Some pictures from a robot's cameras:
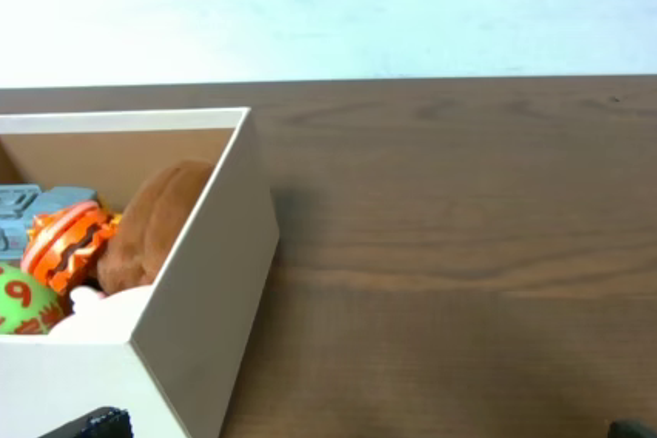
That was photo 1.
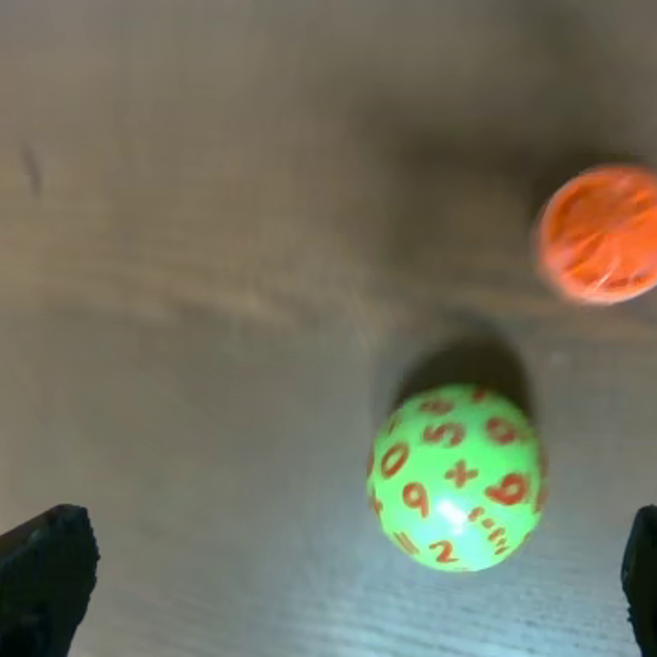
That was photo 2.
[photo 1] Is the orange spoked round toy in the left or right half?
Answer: left
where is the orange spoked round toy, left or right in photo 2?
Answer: right
